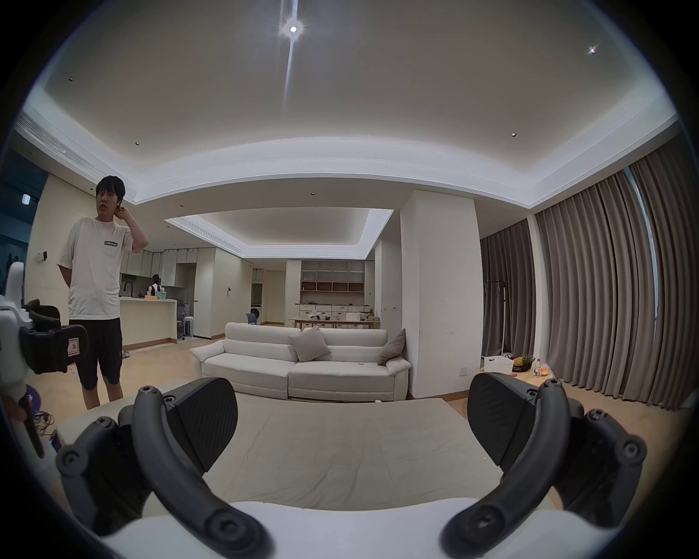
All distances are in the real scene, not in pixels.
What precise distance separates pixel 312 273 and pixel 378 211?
3.271 metres

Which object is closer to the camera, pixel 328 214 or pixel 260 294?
pixel 328 214

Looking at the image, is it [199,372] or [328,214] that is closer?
[199,372]

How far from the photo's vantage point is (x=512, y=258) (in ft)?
9.216

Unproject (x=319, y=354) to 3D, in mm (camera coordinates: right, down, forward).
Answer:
(-377, 955, 2528)

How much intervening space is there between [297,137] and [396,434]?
8.154ft

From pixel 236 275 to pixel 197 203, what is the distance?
3990mm

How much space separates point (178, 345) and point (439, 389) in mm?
4940

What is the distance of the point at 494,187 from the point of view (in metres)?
2.102

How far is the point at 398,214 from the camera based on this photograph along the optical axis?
2873mm

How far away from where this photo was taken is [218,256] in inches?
189.00

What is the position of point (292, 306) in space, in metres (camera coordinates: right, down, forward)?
(-1.635, 0.785, 5.872)

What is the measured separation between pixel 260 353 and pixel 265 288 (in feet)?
14.013

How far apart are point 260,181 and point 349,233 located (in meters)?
2.941

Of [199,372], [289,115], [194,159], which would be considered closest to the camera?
[289,115]

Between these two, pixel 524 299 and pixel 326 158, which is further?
pixel 524 299

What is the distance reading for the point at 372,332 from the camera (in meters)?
2.763

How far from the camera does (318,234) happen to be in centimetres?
483.7

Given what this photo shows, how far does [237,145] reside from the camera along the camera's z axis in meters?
1.708

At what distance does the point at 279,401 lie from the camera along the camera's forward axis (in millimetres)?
1154

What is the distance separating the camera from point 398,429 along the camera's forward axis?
2.812 ft

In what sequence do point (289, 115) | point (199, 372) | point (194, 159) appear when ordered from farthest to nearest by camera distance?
point (199, 372) > point (194, 159) > point (289, 115)

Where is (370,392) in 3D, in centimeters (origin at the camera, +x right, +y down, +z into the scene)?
(23.1, 121.4, 200.5)
